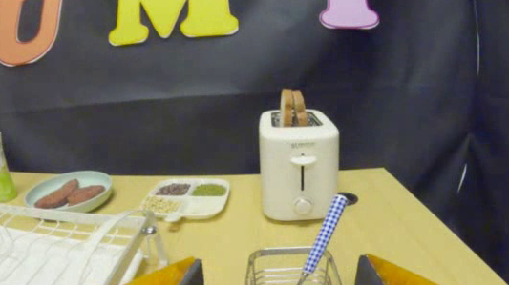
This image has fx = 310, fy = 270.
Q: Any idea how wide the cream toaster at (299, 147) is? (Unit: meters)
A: 0.119 meters
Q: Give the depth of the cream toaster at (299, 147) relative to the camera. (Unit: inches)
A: 17.6 inches
